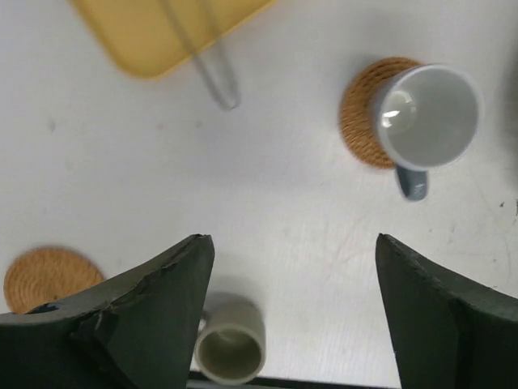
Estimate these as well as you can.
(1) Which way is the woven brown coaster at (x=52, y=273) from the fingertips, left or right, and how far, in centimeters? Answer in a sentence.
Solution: Centering the tool tip on the woven brown coaster at (x=52, y=273) calls for a sideways translation of 24.5 centimetres to the left.
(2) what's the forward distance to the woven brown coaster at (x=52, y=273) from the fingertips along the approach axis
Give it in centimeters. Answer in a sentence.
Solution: The axial distance from the jaws to the woven brown coaster at (x=52, y=273) is 8.3 centimetres.
